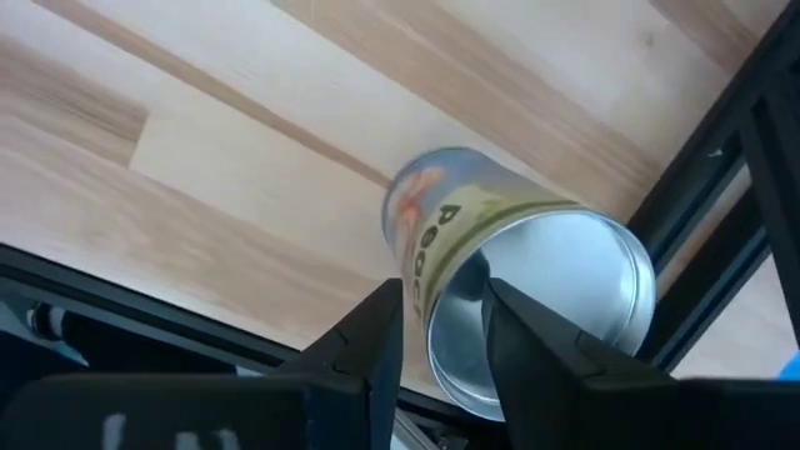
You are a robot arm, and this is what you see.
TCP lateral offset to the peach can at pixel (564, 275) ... Right 3.2 centimeters.
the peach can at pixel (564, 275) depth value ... 10.9 centimeters.
